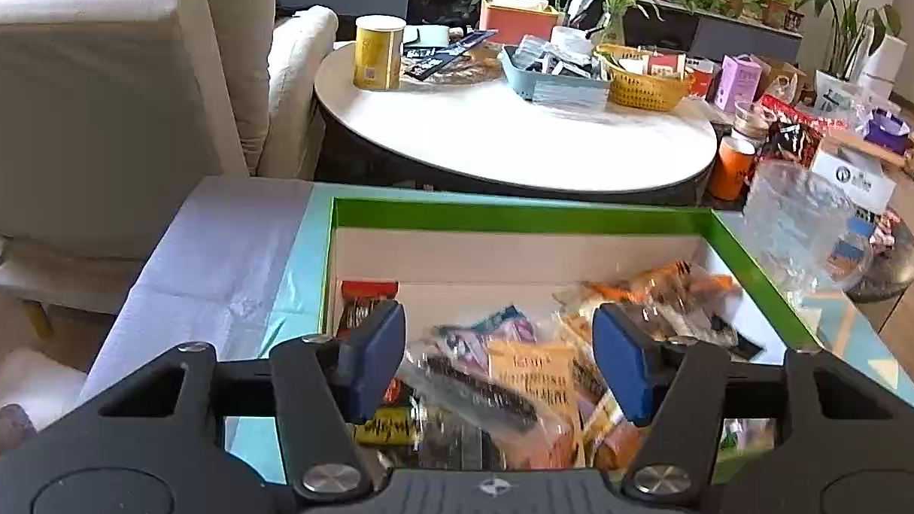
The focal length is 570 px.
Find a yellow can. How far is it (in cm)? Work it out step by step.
Position in the image: (380, 33)
Opposite edges: (378, 90), (380, 15)
Span in the image = sqrt((380 - 378)**2 + (90 - 15)**2) = 75 px
True span ~ 13.0 cm
Depth = focal length * true span / span in the image = 570 * 13.0 / 75 = 98.8 cm
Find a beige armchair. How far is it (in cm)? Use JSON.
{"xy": [91, 57], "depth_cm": 40.9}
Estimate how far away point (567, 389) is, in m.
0.284
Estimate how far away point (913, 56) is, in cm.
327.1
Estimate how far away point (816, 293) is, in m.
0.442
